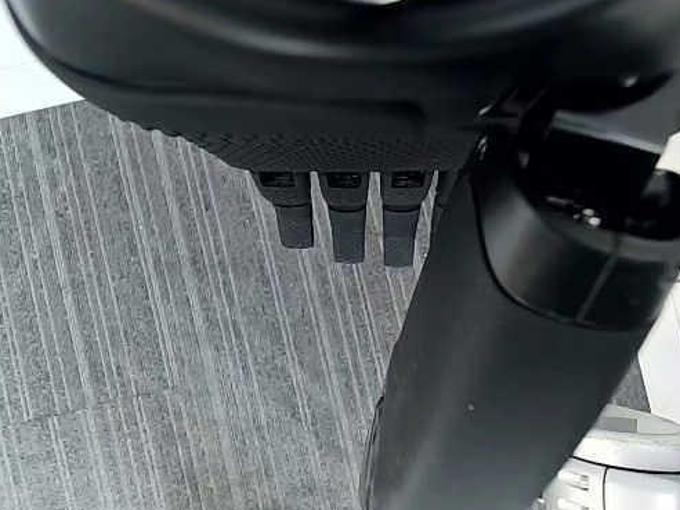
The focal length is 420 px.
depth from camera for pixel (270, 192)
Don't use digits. Fourteen centimetres.
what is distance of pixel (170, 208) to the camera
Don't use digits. Fifty-nine centimetres.
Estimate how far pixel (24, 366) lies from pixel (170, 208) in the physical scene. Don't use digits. Twenty-seven centimetres.
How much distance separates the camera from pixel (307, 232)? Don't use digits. Seventeen centimetres.
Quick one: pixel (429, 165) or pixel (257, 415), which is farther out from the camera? Pixel (257, 415).
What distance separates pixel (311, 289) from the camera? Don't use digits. Fifty-eight centimetres.
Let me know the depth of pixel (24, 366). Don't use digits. Fifty-eight centimetres.
